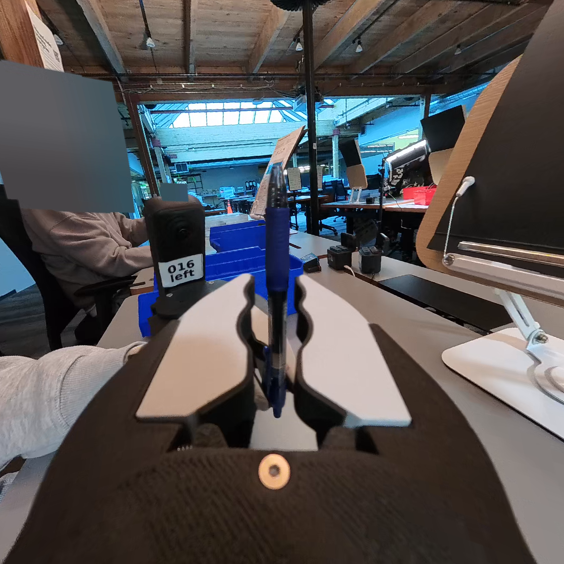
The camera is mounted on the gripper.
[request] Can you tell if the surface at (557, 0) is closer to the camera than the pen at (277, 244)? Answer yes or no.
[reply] No
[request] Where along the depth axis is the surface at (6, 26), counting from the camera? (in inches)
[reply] The depth is 50.5 inches.
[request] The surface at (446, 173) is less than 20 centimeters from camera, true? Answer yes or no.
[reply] No
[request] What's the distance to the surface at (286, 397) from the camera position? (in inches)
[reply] 11.9 inches, roughly.
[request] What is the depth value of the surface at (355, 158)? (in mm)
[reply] Depth: 2616 millimeters.
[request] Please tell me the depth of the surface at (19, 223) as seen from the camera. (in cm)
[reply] Approximately 88.2 centimeters.
